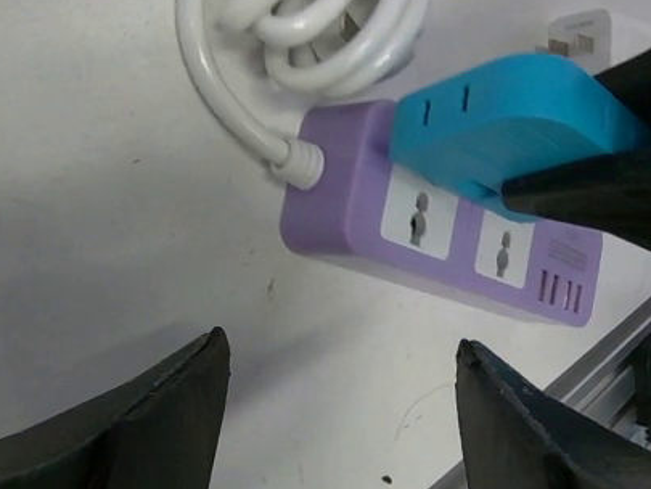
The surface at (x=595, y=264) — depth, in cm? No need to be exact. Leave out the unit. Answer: 26
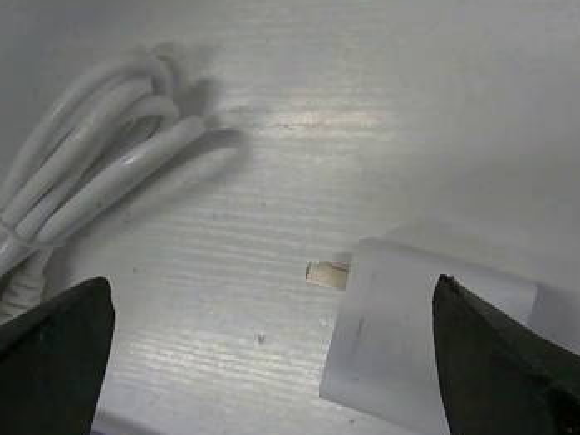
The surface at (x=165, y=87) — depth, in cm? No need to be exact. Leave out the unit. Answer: 24
